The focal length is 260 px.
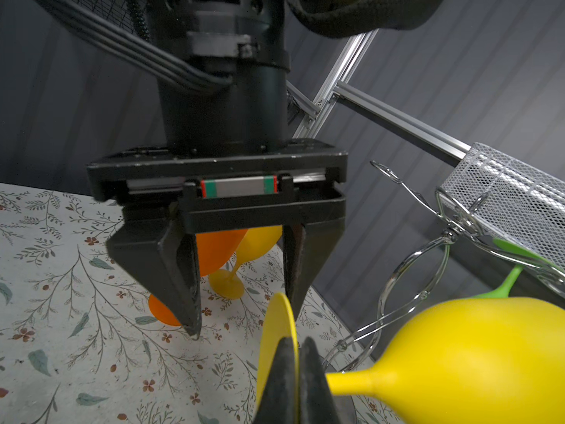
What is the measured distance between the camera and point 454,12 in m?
0.583

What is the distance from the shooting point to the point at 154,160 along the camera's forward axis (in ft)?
0.317

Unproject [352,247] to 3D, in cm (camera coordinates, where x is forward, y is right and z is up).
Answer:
(68.5, 18.8, -8.8)

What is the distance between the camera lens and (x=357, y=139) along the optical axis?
2.332 ft

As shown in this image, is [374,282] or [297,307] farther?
[374,282]

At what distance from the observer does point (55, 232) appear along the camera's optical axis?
404 mm

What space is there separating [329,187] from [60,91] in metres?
0.524

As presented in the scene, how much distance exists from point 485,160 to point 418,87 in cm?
29.6

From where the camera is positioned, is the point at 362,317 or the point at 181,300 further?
the point at 362,317

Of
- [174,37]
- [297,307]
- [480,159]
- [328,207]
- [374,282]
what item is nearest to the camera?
[174,37]

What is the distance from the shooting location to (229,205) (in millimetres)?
104

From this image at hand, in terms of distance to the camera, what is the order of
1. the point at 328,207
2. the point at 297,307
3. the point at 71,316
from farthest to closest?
the point at 71,316, the point at 297,307, the point at 328,207

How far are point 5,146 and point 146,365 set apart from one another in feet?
1.334

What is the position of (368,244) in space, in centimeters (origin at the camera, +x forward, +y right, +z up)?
(65.7, 22.2, -7.8)

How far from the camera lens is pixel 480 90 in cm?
53.4

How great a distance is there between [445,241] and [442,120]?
1.310 feet

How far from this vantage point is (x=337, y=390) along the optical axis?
92 mm

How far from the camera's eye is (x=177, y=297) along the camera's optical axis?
12.5cm

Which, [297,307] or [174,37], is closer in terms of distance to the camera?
[174,37]

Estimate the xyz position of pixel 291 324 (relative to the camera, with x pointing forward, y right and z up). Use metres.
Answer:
(0.097, 0.004, -0.039)

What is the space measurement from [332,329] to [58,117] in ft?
2.120

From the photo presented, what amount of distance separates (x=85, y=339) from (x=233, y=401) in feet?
0.615

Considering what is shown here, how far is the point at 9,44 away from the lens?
1.237ft
